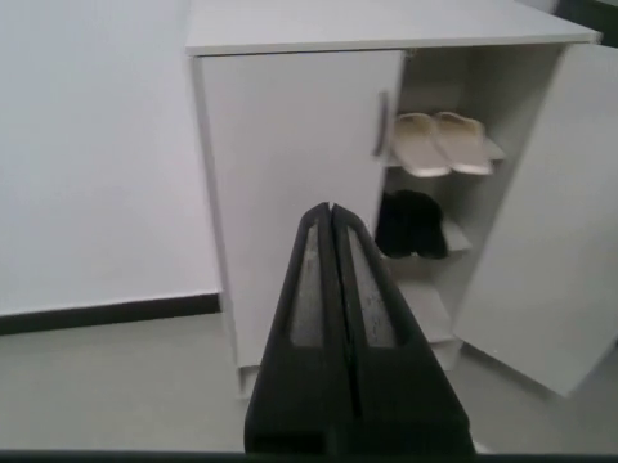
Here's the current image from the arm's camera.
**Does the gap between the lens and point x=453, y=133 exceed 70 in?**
no

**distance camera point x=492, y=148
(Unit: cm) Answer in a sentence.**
Point x=492, y=148 lies at roughly 82.4 cm from the camera.

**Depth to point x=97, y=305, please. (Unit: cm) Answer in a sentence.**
Seen from the camera, point x=97, y=305 lies at a depth of 116.4 cm.

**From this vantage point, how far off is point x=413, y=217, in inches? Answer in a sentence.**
The z-distance from the camera to point x=413, y=217 is 39.0 in.

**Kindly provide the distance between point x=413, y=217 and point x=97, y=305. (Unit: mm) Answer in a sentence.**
The straight-line distance between point x=413, y=217 and point x=97, y=305 is 898 mm.

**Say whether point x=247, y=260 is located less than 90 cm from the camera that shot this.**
yes

